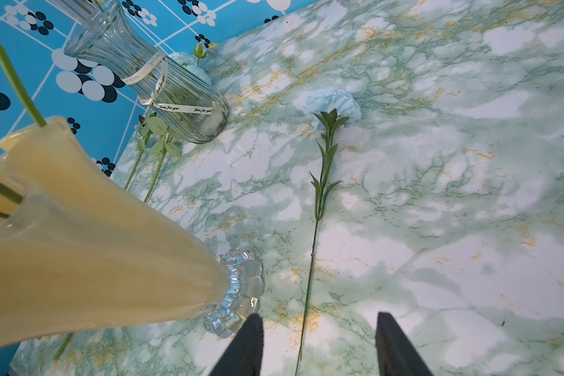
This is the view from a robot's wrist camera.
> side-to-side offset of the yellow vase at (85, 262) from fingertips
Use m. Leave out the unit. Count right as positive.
-0.136
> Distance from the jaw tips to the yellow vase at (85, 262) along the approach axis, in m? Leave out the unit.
0.058
